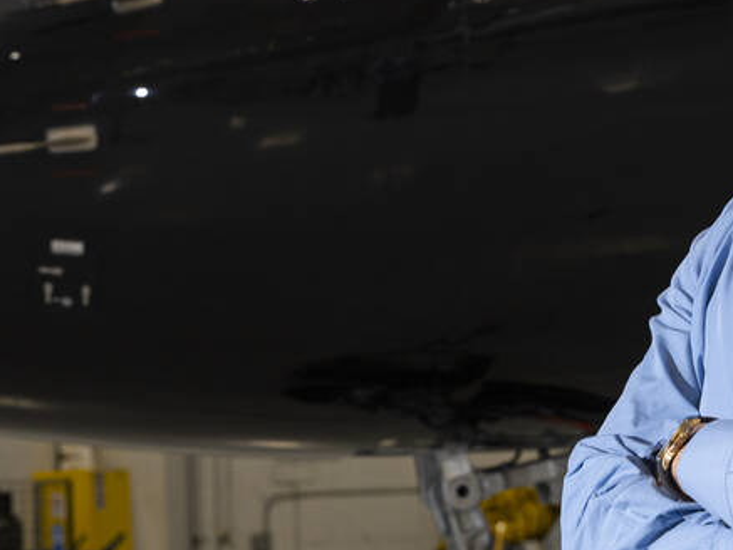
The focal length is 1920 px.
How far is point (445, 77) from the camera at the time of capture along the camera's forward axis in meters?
3.58

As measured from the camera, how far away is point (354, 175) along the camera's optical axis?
11.7 feet

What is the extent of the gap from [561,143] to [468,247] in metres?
0.26

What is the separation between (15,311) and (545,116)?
3.48 feet

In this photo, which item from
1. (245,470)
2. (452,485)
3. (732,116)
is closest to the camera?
(732,116)

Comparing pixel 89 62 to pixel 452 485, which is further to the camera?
pixel 452 485

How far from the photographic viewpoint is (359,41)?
3592 mm

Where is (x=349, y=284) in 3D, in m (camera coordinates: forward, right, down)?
(3.64, -0.03, 0.02)

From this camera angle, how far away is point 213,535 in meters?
17.5

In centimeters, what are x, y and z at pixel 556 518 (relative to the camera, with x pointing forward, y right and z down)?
(485, 47, 61)

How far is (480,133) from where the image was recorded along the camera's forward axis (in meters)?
3.56

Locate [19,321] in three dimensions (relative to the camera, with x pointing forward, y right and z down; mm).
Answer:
(3634, -661, 88)

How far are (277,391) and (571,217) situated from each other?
0.69 metres

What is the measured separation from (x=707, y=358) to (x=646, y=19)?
170cm

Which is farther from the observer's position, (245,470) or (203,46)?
(245,470)

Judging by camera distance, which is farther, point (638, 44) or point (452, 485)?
point (452, 485)

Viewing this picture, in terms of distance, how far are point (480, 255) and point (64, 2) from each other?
3.06 feet

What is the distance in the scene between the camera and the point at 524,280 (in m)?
3.60

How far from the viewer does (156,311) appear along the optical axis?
365 centimetres

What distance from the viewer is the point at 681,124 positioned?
3.52m

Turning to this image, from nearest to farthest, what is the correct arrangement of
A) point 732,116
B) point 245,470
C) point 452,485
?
1. point 732,116
2. point 452,485
3. point 245,470

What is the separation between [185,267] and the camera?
143 inches

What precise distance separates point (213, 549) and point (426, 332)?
14103 millimetres
